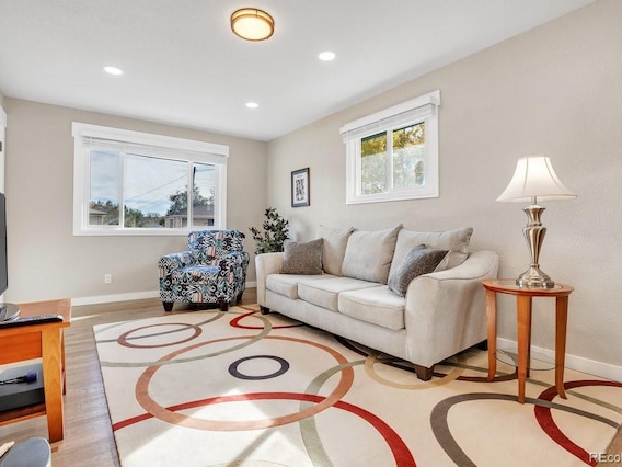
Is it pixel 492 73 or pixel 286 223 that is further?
pixel 286 223

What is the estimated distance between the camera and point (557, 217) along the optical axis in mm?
2338

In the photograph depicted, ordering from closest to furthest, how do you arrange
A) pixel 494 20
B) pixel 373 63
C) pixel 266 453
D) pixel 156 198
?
1. pixel 266 453
2. pixel 494 20
3. pixel 373 63
4. pixel 156 198

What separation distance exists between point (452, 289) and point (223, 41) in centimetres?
246

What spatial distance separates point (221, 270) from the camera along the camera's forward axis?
3.80 m

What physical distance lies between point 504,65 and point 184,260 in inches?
147

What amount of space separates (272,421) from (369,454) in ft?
1.61

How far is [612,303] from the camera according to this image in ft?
6.96

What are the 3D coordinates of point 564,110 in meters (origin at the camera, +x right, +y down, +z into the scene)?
(1.72, -0.84, 2.31)

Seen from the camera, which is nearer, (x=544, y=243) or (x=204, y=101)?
(x=544, y=243)

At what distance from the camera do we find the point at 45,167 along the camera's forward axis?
155 inches

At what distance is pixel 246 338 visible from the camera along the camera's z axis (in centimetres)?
289

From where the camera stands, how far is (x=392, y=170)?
3627 mm

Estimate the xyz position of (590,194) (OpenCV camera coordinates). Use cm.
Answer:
(181, -25, 220)

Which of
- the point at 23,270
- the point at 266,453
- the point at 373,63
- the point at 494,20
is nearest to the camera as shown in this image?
the point at 266,453

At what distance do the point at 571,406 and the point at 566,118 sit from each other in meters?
1.79

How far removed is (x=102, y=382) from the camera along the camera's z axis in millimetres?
2095

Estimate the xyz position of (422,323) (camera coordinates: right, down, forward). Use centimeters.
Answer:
(68, 55, 207)

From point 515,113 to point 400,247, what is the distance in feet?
4.36

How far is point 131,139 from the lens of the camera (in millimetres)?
4430

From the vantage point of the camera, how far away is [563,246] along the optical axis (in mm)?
2318

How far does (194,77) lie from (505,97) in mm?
2721

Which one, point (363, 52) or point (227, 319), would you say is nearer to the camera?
point (363, 52)
